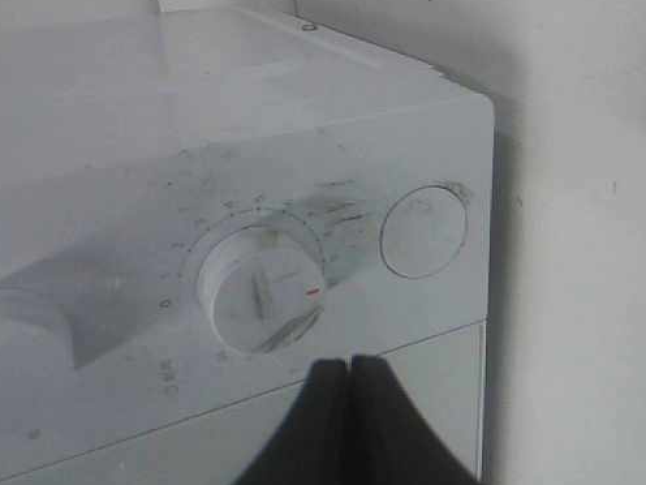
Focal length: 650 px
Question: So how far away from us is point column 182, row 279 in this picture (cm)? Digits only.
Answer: 20.1

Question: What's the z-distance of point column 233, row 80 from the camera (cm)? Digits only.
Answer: 25.8

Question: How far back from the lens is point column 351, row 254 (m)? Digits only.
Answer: 0.221

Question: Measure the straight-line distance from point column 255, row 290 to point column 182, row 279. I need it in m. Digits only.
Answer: 0.025

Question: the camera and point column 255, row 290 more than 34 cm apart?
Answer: no

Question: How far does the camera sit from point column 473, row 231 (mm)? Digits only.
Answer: 238

